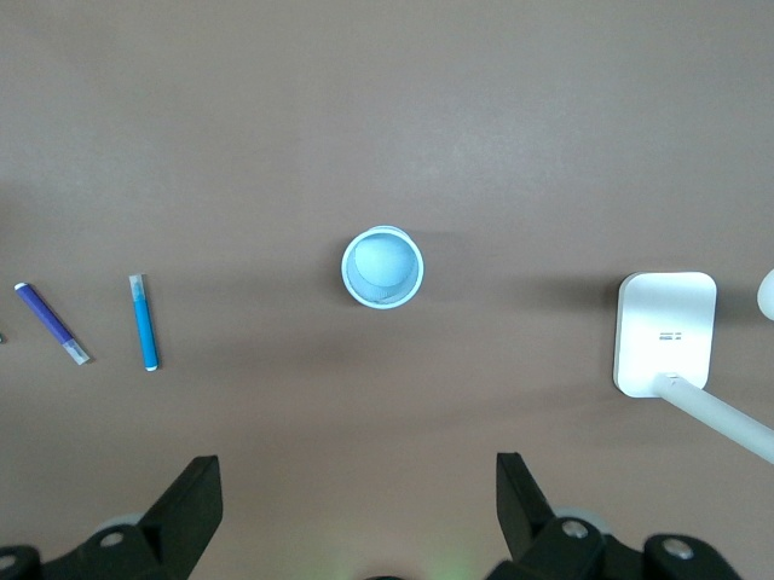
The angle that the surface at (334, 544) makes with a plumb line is 90°.
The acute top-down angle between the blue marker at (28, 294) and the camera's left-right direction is 57°.
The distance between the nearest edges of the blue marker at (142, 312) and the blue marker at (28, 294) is 81mm.
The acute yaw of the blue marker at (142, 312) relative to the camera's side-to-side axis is 84°.
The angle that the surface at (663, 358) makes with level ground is 2°.
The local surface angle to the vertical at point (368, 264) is 88°.
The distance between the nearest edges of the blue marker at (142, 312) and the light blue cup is 271mm.
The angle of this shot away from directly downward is 11°.
